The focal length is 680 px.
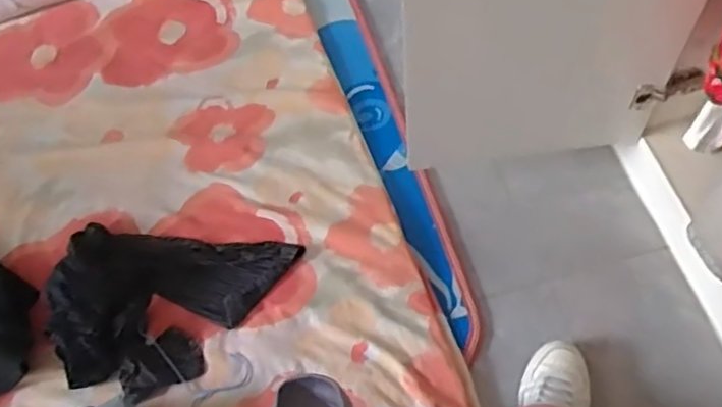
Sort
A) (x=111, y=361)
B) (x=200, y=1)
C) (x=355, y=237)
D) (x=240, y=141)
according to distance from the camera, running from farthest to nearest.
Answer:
(x=200, y=1), (x=240, y=141), (x=355, y=237), (x=111, y=361)

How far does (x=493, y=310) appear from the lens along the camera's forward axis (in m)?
1.19

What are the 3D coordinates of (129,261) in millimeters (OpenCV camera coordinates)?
(-419, 105, 1203)

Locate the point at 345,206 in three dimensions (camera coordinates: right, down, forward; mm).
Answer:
(-30, 6, 1284)

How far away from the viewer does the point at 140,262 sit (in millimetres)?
1210

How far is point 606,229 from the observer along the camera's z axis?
4.412 ft

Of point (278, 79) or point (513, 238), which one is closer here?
point (513, 238)

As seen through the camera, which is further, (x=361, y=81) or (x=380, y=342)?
(x=361, y=81)

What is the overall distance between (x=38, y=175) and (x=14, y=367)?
42.4 cm

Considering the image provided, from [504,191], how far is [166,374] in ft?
2.25

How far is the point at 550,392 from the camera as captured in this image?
104.8 cm

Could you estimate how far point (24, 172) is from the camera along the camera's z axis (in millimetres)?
1405

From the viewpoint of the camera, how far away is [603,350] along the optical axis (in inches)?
46.64

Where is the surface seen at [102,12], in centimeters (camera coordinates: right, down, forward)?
(-63.5, -46.7, 163.0)

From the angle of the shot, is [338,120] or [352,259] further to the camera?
[338,120]

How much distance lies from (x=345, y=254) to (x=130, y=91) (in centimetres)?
63.4

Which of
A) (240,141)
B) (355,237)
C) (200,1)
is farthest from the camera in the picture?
(200,1)

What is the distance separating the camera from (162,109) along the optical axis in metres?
1.43

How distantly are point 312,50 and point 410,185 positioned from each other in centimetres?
39.9

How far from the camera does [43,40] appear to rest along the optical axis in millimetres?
1579

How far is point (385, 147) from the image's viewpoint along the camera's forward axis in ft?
4.54

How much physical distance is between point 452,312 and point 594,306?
23.8 centimetres

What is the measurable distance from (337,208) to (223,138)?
29.1cm
